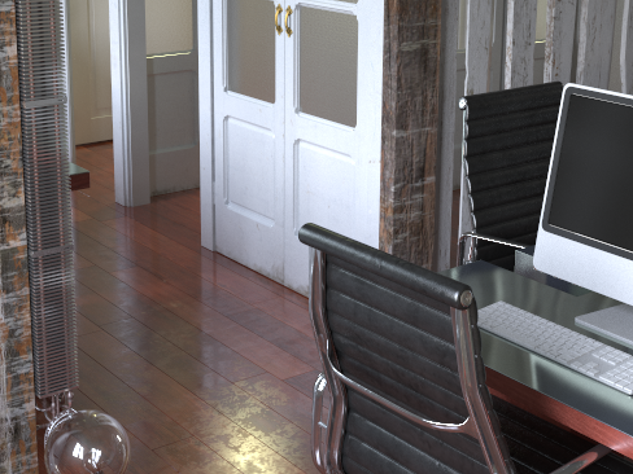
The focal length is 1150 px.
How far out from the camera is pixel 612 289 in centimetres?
240

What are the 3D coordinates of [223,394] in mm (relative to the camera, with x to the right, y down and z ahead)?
(-300, 504, 3767)

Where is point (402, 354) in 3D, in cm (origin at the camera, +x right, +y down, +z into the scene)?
(15, 21, 207)

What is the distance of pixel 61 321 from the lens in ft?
10.0

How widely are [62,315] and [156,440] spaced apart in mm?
611

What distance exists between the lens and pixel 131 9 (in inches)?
211

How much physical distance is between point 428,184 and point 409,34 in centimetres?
50

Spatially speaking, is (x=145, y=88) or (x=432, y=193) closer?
(x=432, y=193)

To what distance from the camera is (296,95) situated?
4.37 metres

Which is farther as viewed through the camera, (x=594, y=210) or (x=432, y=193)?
(x=432, y=193)

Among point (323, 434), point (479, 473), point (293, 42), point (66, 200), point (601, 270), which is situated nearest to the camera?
point (479, 473)

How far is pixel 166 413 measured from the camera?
3.64m

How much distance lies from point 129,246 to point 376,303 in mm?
3168

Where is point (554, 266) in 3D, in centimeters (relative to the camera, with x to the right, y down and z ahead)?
(52, 6, 252)

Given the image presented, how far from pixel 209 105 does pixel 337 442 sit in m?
2.70

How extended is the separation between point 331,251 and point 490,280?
28.5 inches

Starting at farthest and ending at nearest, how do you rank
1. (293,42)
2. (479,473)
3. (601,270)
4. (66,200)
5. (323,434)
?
(293,42)
(323,434)
(66,200)
(601,270)
(479,473)

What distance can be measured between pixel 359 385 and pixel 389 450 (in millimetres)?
214

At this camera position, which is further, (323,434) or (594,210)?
(323,434)

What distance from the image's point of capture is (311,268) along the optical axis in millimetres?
2179

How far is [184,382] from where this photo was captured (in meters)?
3.84

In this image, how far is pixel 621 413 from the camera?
2081 mm

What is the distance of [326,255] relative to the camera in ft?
7.11
